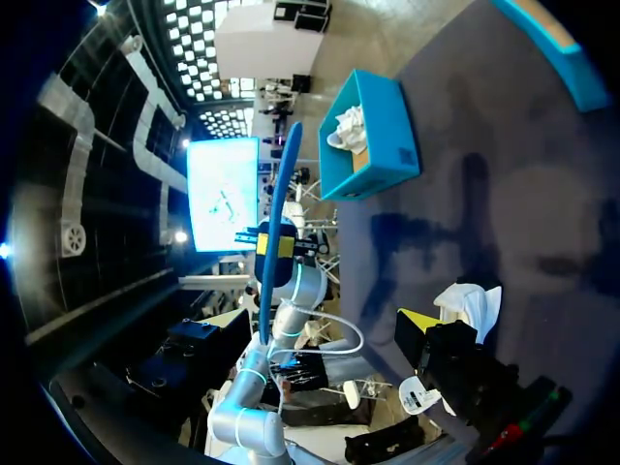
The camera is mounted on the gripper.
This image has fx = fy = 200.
### depth of the surface at (197, 99)
Measure in metres.
4.79

### If you stretched a string from the surface at (338, 79) straight to the surface at (258, 98), how long would it be? Measure in metres.
4.37

### Now determine: the surface at (338, 79) or the surface at (372, 386), which is farther from the camera?
surface at (338, 79)

### Okay, the surface at (201, 83) versus the surface at (258, 98): which one's closer to the camera?
surface at (201, 83)

### depth from camera for the surface at (197, 225)
Measure in metres.
1.60

### How far does the camera sit from the surface at (203, 338)? Measure in metres.
0.07

